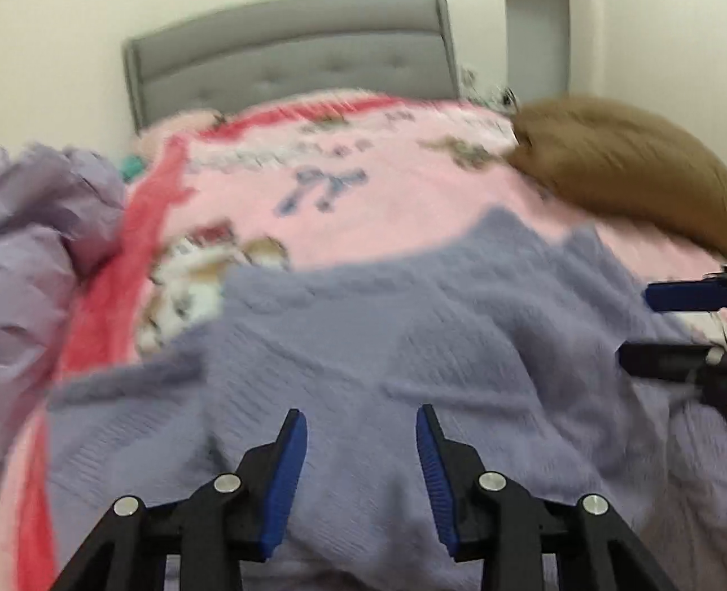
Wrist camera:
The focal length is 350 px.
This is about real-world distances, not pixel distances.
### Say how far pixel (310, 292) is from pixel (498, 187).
38.2 cm.

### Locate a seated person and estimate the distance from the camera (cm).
I can't spot any seated person.

